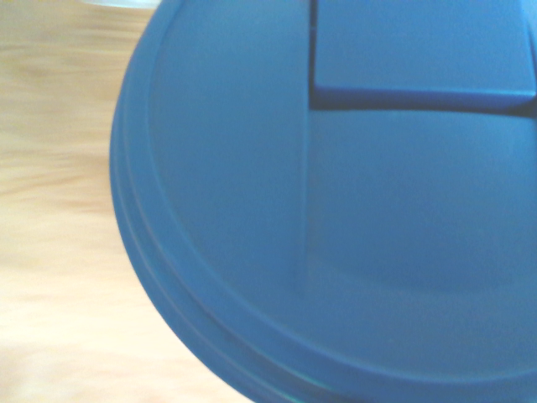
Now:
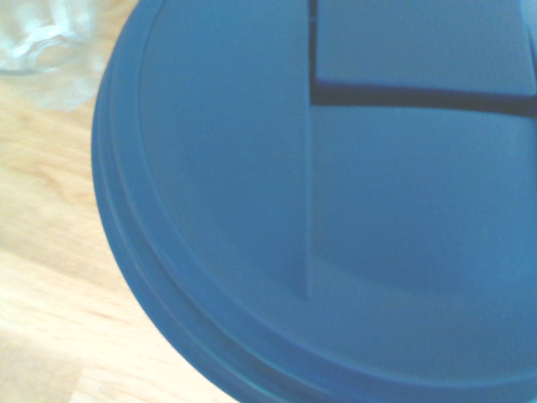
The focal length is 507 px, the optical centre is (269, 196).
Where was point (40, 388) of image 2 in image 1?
[0, 378]
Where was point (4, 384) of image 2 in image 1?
out of view
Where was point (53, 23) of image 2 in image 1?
out of view
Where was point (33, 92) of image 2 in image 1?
out of view
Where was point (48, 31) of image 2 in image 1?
out of view
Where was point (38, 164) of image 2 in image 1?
out of view
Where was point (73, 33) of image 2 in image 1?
out of view
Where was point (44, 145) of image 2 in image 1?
out of view
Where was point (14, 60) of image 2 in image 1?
out of view
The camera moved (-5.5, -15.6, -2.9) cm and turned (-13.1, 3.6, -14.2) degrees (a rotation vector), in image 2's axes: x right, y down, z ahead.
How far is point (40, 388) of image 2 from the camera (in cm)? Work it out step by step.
Match in image 1: (0, 378)
Lens distortion: small
Without the rotation = (0, 378) rotated by (13.1, -3.6, 14.2) degrees = (-53, 187)
Parallax in y = 187 - 388 = -201 px
Pixels from centre = 187 - 196 = -9 px
Depth = (focal length * move down - pixels from centre * move ahead) / parallax = (507 * (-15.6) - (-9) * (-2.9)) / (-201) = (-7909.2 - 26.1) / (-201) = -7935.3 / (-201) = 39.5 cm
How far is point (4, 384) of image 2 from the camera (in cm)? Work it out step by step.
Match in image 1: out of view, so can't triangulate
Depth ≈ 39.2 cm
